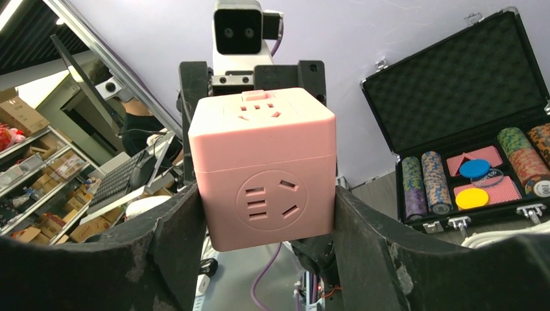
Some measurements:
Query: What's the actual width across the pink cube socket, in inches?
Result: 2.4 inches or so.
